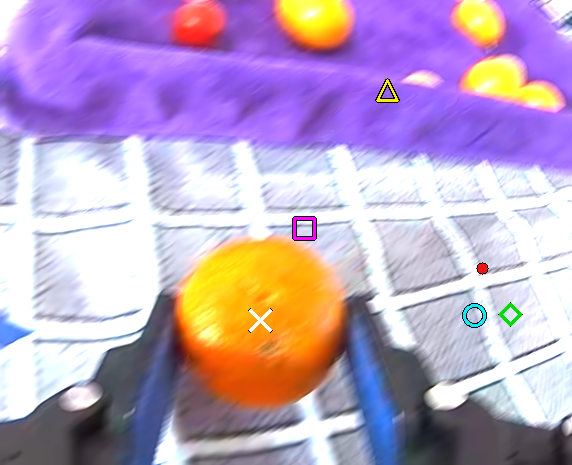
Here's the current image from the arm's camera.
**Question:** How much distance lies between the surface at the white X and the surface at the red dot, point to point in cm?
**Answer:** Approximately 12.5 centimetres

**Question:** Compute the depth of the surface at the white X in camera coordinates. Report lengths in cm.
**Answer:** Approximately 9.9 centimetres

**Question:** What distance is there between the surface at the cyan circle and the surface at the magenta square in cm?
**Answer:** Approximately 7.6 centimetres

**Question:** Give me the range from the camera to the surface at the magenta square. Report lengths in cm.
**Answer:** Approximately 17.2 centimetres

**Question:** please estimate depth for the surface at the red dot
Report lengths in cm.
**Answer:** Approximately 18.8 centimetres

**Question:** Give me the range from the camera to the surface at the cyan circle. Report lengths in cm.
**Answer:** Approximately 17.4 centimetres

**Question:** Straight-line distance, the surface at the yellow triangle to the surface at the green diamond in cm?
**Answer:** Approximately 10.6 centimetres

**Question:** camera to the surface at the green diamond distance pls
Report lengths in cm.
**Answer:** Approximately 18.0 centimetres

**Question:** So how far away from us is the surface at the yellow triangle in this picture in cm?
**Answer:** Approximately 17.8 centimetres

